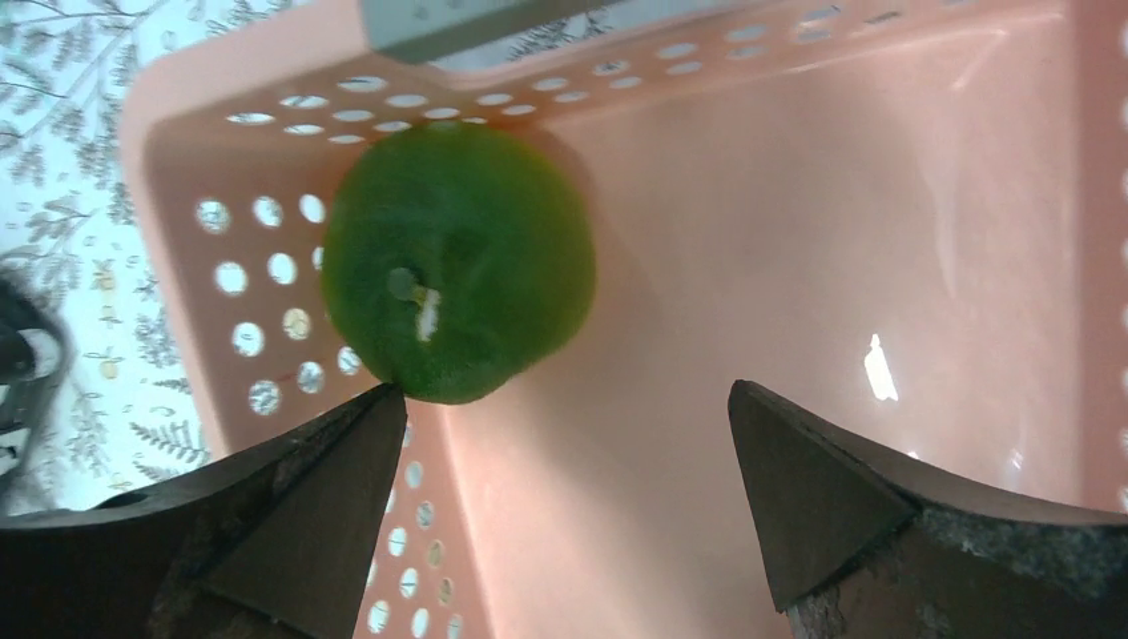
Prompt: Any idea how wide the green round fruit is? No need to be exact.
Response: 0.07 m

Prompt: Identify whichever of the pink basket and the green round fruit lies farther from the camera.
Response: the pink basket

